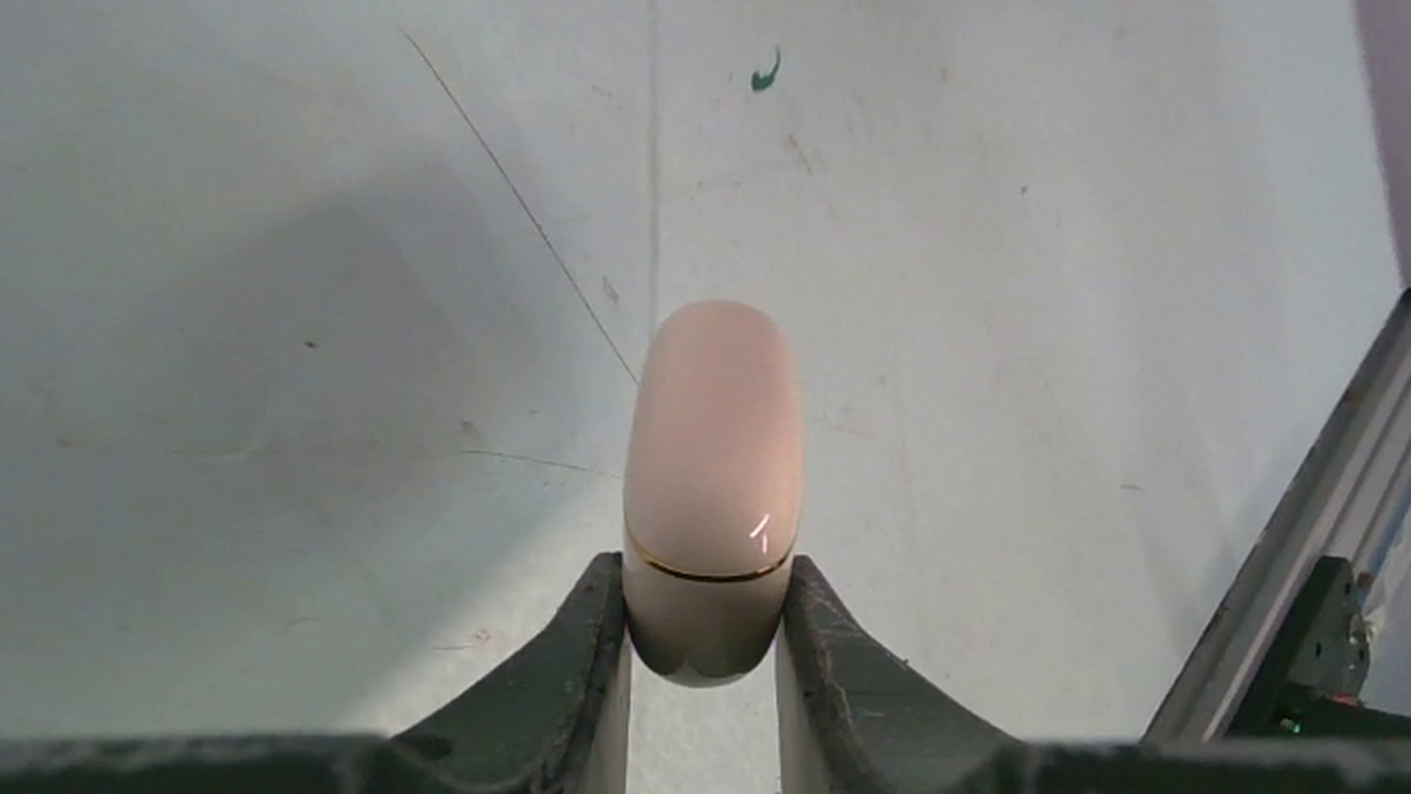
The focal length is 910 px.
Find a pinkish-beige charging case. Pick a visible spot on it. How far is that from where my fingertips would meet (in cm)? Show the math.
Where the fingertips would meet: at (712, 571), depth ~ 14.9 cm
Pinkish-beige charging case: at (711, 488), depth ~ 10.6 cm
Ahead = object depth - fingertip depth = 10.6 - 14.9 = -4.3 cm
Right of the fingertips ~ 0.1 cm
Down from the fingertips ~ -1.5 cm
Straight-line distance = sqrt(ahead**2 + right**2 + down**2) = sqrt((-4.3)**2 + 0.1**2 + (-1.5)**2) = 4.6 cm
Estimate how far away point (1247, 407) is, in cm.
36.2
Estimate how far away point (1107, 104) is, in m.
0.288
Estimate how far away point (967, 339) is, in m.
0.247
